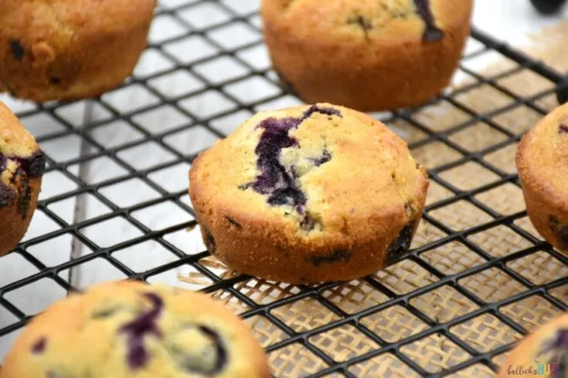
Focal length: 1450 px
> How wide does the hand have to open to take the blueberry muffin near [307, 196]?
Options: 2.8 inches | 5.4 inches
2.8 inches
> How far off is the blueberry muffin near [307, 196] from whoever took this picture?
Options: 67.6 inches | 134.1 inches | 34.1 inches | 17.2 inches
17.2 inches
